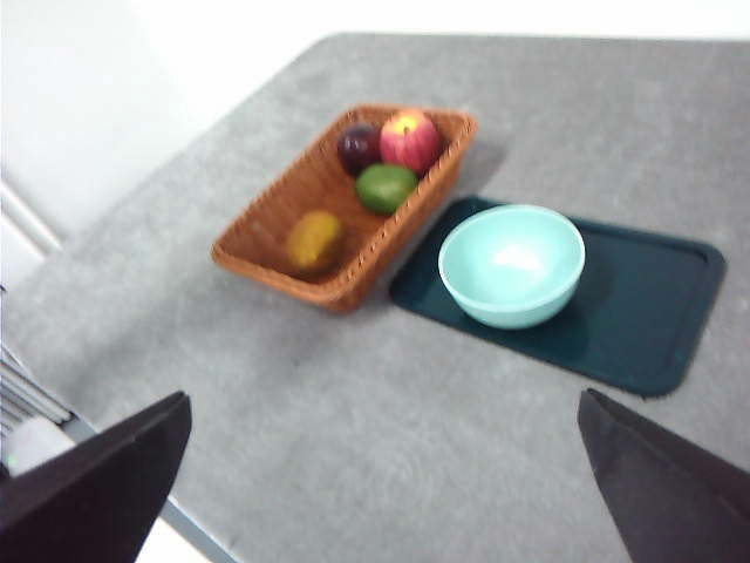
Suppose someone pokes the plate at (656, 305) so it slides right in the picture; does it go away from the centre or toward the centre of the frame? away from the centre
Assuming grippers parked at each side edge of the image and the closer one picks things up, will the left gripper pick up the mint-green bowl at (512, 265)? no
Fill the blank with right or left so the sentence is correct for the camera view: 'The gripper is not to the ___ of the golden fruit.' left
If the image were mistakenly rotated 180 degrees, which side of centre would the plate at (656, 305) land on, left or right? left
